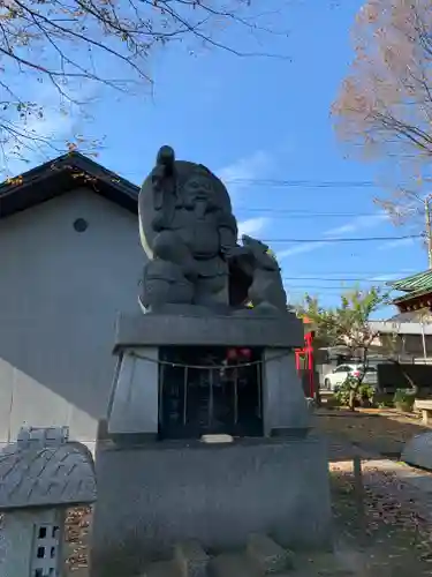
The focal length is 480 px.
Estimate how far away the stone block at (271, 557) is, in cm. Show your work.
Edges: (247, 539), (291, 569)
Physical size ~ 35.8 cm
Size in the image = sqrt((291 - 247)**2 + (569 - 539)**2) = 53 px
Distance from the camera = focal length * physical size / size in the image = 480 * 35.8 / 53 = 324.2 cm
